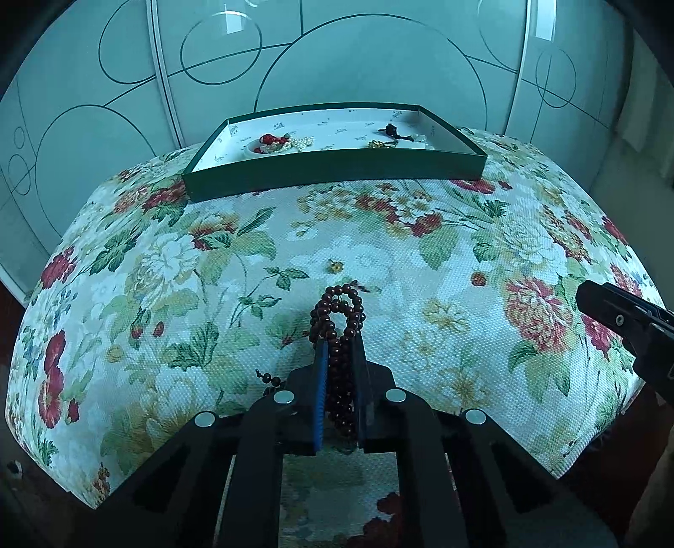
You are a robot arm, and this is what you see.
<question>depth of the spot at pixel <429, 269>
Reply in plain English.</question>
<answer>I'd say 17.6 centimetres.</answer>
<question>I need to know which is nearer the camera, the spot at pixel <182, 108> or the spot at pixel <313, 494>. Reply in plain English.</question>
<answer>That would be the spot at pixel <313, 494>.</answer>
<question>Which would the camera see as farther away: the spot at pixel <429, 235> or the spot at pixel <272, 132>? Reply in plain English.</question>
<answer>I'd go with the spot at pixel <272, 132>.</answer>
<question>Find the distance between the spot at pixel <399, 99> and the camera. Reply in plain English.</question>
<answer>That's 39.6 centimetres.</answer>
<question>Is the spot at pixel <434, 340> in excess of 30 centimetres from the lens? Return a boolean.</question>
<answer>False</answer>
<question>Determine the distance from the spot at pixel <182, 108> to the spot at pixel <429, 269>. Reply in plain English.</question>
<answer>Somewhere around 50.6 centimetres.</answer>
